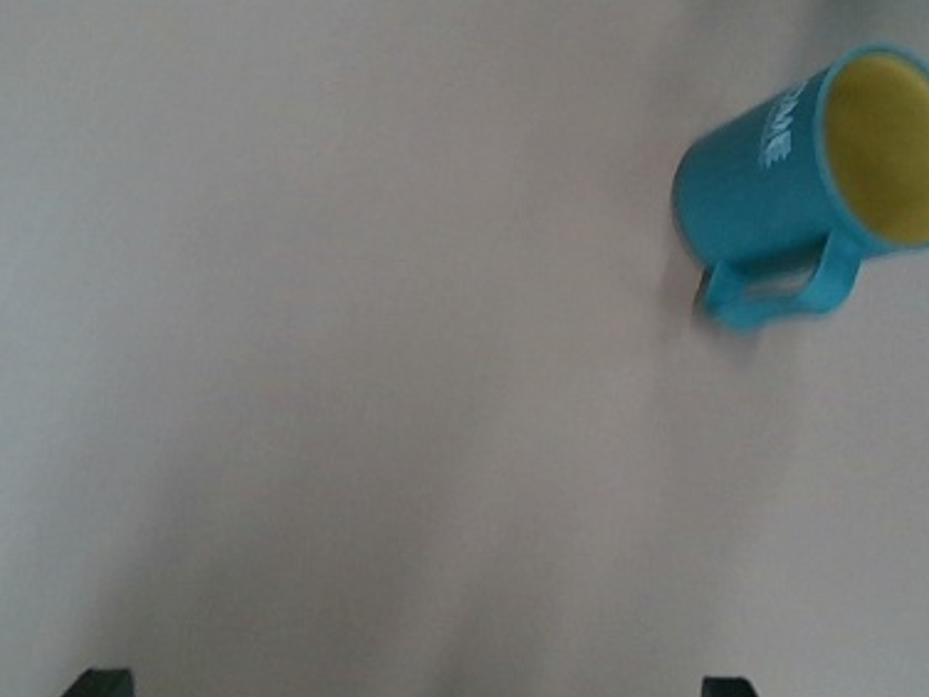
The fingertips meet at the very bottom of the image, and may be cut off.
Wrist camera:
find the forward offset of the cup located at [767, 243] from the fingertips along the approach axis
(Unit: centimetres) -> Something like 22.5 cm.
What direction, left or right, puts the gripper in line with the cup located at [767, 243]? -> That's right.
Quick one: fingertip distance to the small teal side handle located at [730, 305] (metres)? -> It's 0.274 m.
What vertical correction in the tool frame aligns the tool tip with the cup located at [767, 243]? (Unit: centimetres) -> You'd move 7.7 cm up.
